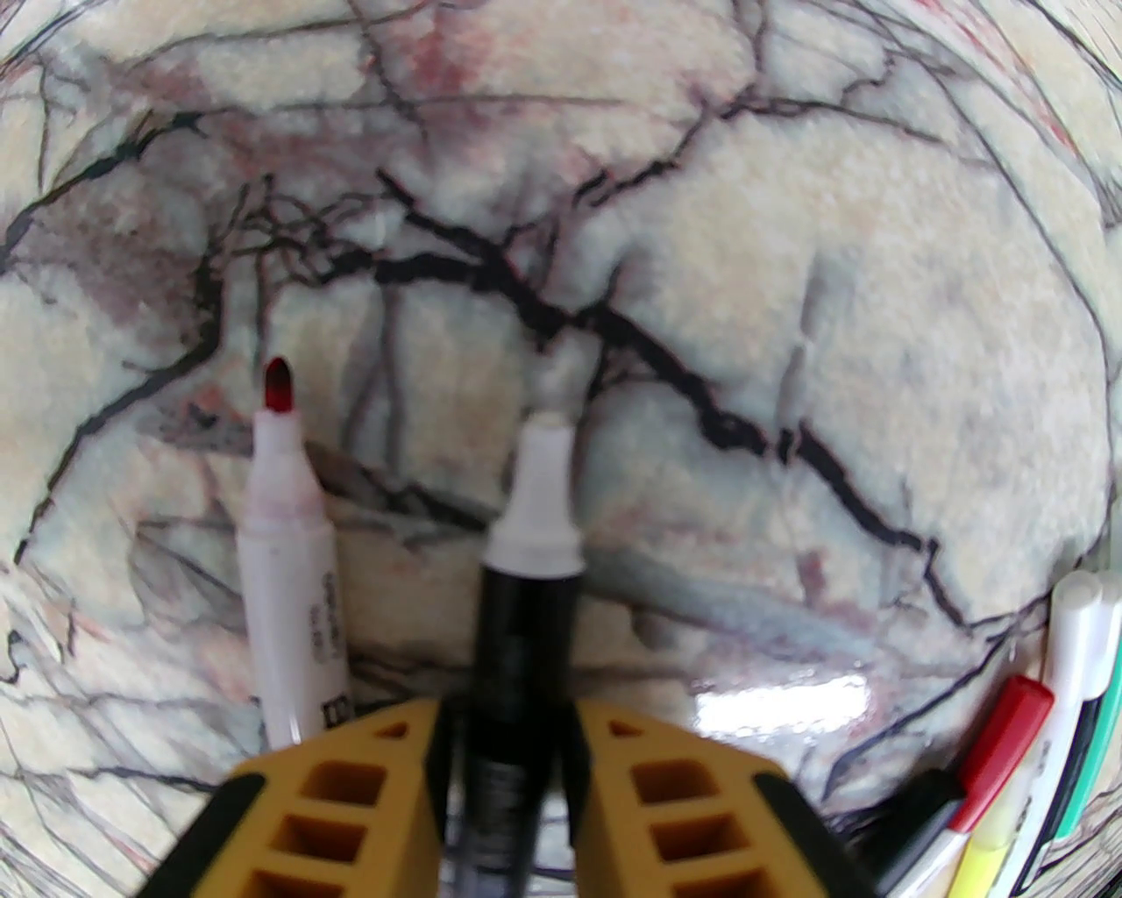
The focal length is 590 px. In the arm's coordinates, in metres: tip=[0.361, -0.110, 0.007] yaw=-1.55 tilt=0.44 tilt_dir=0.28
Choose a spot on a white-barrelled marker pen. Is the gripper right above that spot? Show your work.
White-barrelled marker pen: at (286, 534)
Where the gripper would land: (481, 700)
Gap right in the picture ≈ -0.026 m
Gap up in the picture ≈ 0.032 m
Picture right, in the arm's axes = (cos(yaw), sin(yaw)) = (cos(-1.55), sin(-1.55)) = (0.021, -1.000)
Picture up, in the arm's axes = (-sin(yaw), cos(yaw)) = (1.000, 0.021)
Move = gap right × picture right + gap up × picture up = -0.026 × (0.021, -1.000) + 0.032 × (1.000, 0.021) = (0.031, 0.027) m
Goal = tip + move = (0.361, -0.110) + (0.031, 0.027) = (0.392, -0.083) m
Distance to move = √(0.031² + 0.027²) = 0.041 m
Lined up (within 0.02 m)? 0.041 ≥ 0.02, so no
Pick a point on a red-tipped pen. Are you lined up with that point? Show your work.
Red-tipped pen: at (278, 375)
Where the gripper would land: (481, 700)
Gap right in the picture ≈ -0.028 m
Gap up in the picture ≈ 0.054 m
Picture right, in the arm's axes = (cos(yaw), sin(yaw)) = (cos(-1.55), sin(-1.55)) = (0.021, -1.000)
Picture up, in the arm's axes = (-sin(yaw), cos(yaw)) = (1.000, 0.021)
Move = gap right × picture right + gap up × picture up = -0.028 × (0.021, -1.000) + 0.054 × (1.000, 0.021) = (0.053, 0.029) m
Goal = tip + move = (0.361, -0.110) + (0.053, 0.029) = (0.414, -0.081) m
Distance to move = √(0.053² + 0.029²) = 0.060 m
Lined up (within 0.02 m)? 0.060 ≥ 0.02, so no
